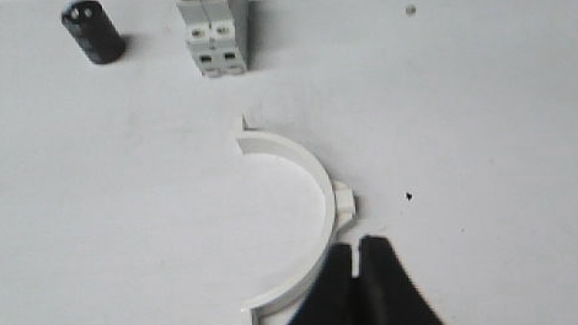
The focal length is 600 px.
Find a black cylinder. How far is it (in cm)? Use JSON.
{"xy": [84, 19], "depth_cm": 44.3}
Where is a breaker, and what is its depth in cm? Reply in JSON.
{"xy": [213, 6], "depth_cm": 42.1}
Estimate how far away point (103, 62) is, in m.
0.474
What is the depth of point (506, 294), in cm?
35.4
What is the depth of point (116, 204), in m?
0.408
